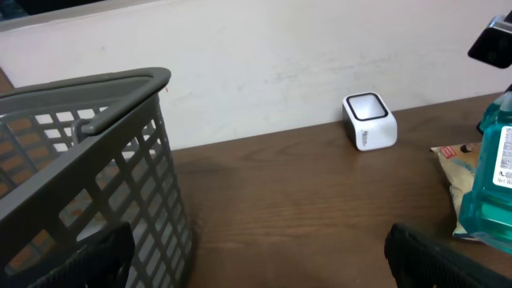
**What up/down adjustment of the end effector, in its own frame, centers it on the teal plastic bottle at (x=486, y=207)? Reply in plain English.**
Shift 0.06 metres down.

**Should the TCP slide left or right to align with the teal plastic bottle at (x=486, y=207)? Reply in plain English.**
My answer: right.

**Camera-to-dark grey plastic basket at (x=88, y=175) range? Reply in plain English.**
It's 0.18 metres away.

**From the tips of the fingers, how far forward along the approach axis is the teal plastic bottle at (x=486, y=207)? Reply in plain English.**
Around 0.08 metres forward.

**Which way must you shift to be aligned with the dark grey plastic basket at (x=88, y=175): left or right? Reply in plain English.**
Hmm, left.

